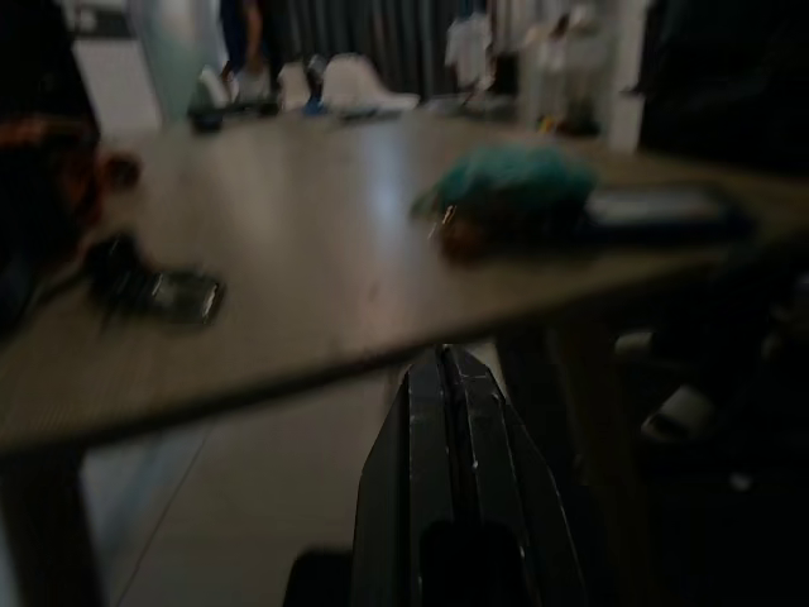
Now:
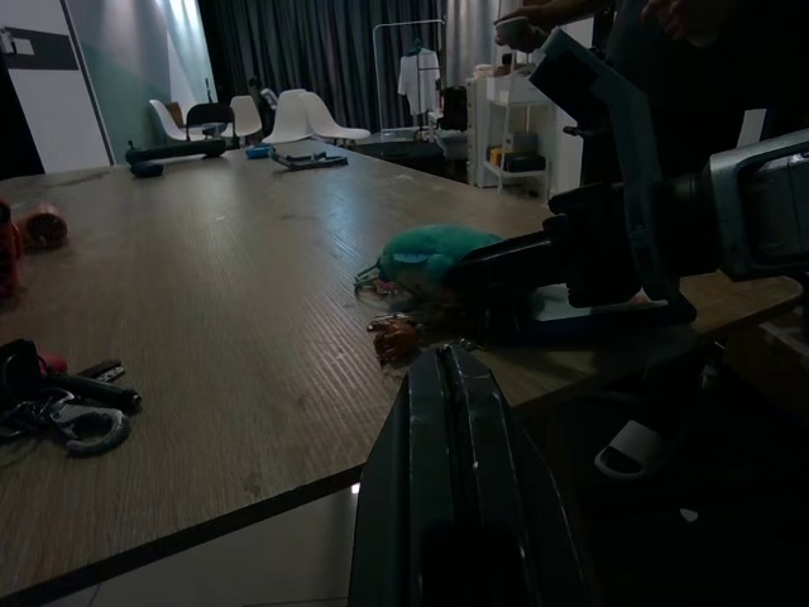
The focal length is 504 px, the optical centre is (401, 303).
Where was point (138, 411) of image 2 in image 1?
[226, 295]
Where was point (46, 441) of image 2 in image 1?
[147, 317]
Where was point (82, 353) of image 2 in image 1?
[168, 257]
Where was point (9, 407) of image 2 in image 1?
[114, 287]
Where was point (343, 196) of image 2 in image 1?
[397, 142]
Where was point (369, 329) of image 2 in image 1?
[437, 233]
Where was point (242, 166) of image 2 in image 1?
[296, 122]
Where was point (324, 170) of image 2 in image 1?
[377, 123]
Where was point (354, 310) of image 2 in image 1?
[419, 224]
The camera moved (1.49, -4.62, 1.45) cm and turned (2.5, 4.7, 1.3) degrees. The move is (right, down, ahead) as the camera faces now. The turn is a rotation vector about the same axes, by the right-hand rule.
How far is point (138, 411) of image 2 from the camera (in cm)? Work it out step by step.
Same point in image 1: (226, 295)
Lens distortion: small
Without the rotation = (226, 295) rotated by (-2.5, -4.7, -1.3) degrees = (178, 322)
Disparity in y = 322 - 411 = -89 px
Pixels from centre = 322 - 303 = 19 px
Depth = (focal length · move down - pixels from centre · move ahead) / disparity = (504 · (-4.62) - 19 · 1.45) / (-89) = (-2328.48 - 27.55) / (-89) = -2356.03 / (-89) = 26.5 cm
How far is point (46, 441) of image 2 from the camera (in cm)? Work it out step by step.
Same point in image 1: (147, 317)
Lens distortion: small
Without the rotation = (147, 317) rotated by (-2.5, -4.7, -1.3) degrees = (93, 347)
Disparity in y = 347 - 441 = -94 px
Pixels from centre = 347 - 303 = 44 px
Depth = (focal length · move down - pixels from centre · move ahead) / disparity = (504 · (-4.62) - 44 · 1.45) / (-94) = (-2328.48 - 63.8) / (-94) = -2392.28 / (-94) = 25.4 cm
